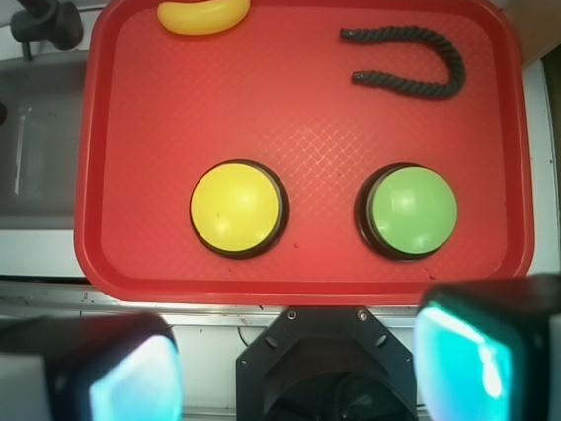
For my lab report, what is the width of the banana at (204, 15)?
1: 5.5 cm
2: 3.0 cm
2
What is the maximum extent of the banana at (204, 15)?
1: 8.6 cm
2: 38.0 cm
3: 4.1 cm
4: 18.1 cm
1
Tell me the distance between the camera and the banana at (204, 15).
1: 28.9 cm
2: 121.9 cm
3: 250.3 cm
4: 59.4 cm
1
